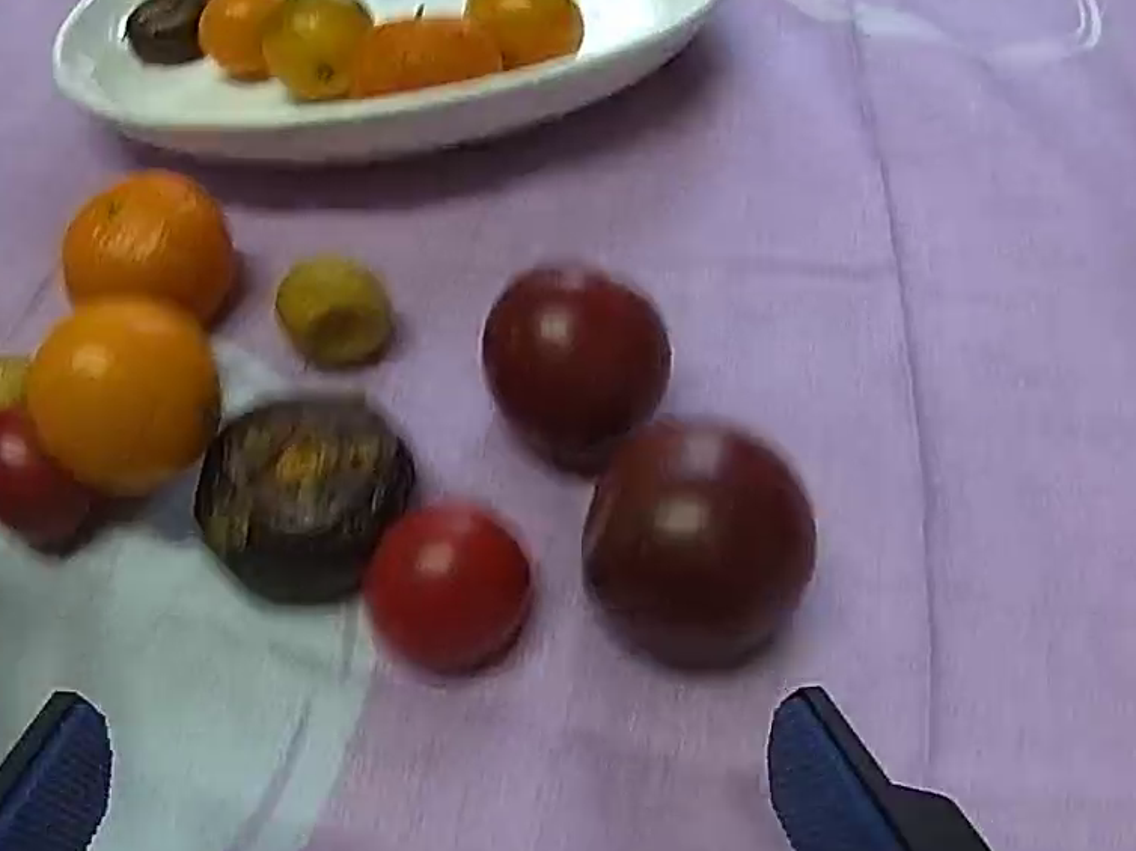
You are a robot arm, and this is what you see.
Which has the shorter real-world length, the dark brown fruit located at (701, 521) or the small red tomato located at (449, 570)? -> the small red tomato
Horizontally in the photo, is the path from the small red tomato located at (449, 570) to the large orange located at (122, 386) to the right or to the left? -> left
If the small red tomato located at (449, 570) stays put, which way does the dark brown fruit located at (701, 521) go to reach it, right or left? -> left
The large orange located at (122, 386) stays where it is. Does the dark brown fruit located at (701, 521) need to move up or down in the image to get there? -> up
Which way in the image, up or down, should the robot move the large orange located at (122, 386) to put it at the small red tomato located at (449, 570)? -> down
